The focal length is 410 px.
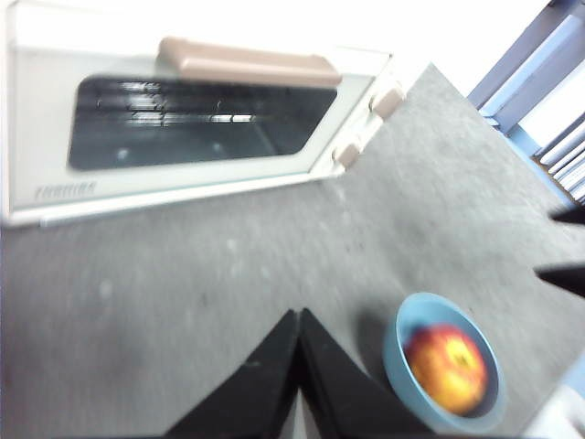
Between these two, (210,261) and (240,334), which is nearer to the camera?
(240,334)

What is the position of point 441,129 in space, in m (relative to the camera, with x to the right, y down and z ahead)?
(0.298, -0.192, 0.878)

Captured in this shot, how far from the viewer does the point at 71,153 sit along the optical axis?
0.952 ft

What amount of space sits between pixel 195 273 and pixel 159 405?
0.120 metres

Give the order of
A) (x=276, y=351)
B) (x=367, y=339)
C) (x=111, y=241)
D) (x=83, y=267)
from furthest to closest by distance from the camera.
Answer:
(x=367, y=339) → (x=111, y=241) → (x=83, y=267) → (x=276, y=351)

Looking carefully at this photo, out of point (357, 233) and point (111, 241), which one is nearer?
point (111, 241)

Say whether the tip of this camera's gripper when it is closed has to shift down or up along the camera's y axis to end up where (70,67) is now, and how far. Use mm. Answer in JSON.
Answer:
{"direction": "up", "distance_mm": 116}

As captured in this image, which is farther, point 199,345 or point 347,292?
point 347,292

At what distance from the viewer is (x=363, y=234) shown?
542 millimetres

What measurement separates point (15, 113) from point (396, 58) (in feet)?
1.028

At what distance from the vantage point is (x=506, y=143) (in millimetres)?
1010

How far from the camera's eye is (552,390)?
0.525m

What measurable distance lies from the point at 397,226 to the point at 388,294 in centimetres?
12.8

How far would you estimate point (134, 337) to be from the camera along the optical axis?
1.083 feet

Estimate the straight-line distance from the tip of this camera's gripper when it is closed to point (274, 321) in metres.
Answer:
0.285

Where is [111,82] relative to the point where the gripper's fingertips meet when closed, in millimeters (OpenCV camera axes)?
(-118, -115, 136)

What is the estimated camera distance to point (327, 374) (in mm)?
82

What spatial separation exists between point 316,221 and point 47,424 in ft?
1.097

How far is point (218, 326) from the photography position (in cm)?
36.8

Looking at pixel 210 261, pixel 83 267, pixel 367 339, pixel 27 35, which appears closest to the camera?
pixel 27 35

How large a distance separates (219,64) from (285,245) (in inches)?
9.77

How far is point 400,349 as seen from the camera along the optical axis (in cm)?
37.4

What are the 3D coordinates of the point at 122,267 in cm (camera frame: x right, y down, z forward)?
(-15.4, 4.1, 36.0)

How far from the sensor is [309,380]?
93mm

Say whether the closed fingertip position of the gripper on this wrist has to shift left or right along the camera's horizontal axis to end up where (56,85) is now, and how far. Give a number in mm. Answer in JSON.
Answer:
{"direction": "left", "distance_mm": 141}

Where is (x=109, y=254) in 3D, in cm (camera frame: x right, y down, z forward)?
(-16.5, 3.0, 36.2)

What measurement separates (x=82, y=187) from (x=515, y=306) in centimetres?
57.6
